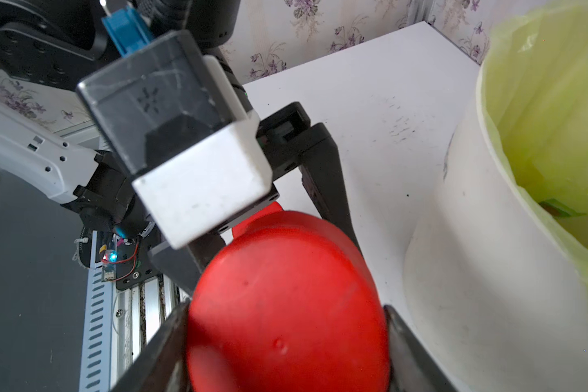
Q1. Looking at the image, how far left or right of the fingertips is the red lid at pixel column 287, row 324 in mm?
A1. In the left-right direction, the red lid at pixel column 287, row 324 is displaced from the claw by 1 mm to the left.

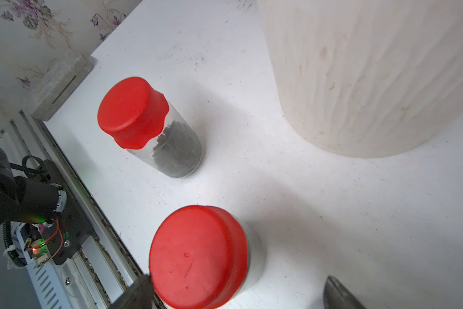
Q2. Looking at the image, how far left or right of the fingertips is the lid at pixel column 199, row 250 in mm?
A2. In the left-right direction, the lid at pixel column 199, row 250 is displaced from the claw by 23 mm to the left.

